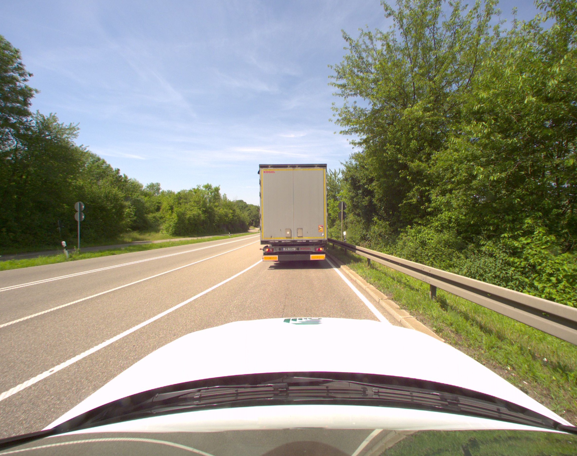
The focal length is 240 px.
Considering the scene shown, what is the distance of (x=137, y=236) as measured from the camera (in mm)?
38784

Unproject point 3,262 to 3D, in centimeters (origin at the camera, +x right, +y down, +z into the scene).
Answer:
(-1440, 172, 1269)

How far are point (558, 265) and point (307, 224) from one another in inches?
259

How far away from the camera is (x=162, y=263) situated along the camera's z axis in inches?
449

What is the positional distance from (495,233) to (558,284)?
1.92 metres

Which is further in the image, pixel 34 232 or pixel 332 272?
pixel 34 232

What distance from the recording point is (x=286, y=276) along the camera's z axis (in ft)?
25.2

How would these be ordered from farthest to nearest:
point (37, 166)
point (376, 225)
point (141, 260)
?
point (37, 166)
point (376, 225)
point (141, 260)

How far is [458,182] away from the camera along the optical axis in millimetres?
6402

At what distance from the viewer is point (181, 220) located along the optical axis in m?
44.8

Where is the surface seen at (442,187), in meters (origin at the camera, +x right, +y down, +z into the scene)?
(5.69, -1.47, 8.39)

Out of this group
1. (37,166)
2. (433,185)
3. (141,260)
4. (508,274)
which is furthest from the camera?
(37,166)

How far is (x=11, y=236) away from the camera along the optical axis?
58.4ft

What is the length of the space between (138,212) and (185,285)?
46.0 metres

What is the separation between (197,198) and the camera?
5654 centimetres

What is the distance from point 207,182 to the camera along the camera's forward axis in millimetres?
67423

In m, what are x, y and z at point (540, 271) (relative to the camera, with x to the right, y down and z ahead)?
(4.89, 0.84, 4.33)

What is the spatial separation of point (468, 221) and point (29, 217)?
101 ft

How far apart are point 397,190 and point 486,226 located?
23.9 ft

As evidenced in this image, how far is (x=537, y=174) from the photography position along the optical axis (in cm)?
612

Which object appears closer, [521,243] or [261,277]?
[521,243]

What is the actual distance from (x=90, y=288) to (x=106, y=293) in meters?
1.18

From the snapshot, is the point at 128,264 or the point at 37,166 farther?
the point at 37,166
